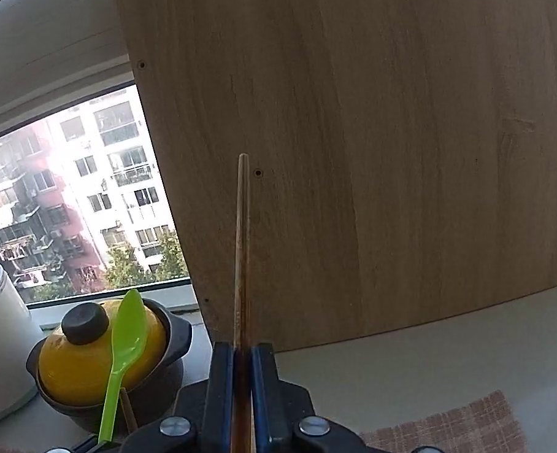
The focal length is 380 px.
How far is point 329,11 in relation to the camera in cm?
29.2

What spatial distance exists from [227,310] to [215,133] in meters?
0.184

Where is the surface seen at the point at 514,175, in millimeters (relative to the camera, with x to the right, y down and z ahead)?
(262, -59, 355)

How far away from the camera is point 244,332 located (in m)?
0.125

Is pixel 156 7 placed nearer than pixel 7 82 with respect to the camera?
Yes

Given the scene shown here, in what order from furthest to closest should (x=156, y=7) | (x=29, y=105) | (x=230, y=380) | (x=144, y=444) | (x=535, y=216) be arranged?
(x=535, y=216), (x=29, y=105), (x=156, y=7), (x=230, y=380), (x=144, y=444)

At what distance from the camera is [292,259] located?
0.374m

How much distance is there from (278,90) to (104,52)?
6.89 inches

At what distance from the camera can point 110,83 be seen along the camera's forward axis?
1.178 ft

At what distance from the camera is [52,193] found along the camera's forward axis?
456mm

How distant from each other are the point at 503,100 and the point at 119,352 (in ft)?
1.483

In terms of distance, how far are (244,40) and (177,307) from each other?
1.148 ft

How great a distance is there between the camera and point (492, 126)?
33.5cm

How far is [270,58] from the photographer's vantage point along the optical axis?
30.5 cm

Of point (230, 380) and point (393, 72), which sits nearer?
point (230, 380)

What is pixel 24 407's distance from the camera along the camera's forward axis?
1.193 ft

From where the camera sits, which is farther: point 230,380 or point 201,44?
point 201,44

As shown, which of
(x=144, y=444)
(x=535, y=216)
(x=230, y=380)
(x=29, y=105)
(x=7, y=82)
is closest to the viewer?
(x=144, y=444)

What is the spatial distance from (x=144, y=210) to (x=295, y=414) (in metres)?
0.443

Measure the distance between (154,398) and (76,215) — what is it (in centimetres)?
29.1

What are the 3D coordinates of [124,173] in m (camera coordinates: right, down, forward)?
(-0.197, -0.071, 0.457)

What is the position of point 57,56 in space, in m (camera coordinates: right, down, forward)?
(-0.217, -0.179, 0.308)

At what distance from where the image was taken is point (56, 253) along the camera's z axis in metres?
0.497
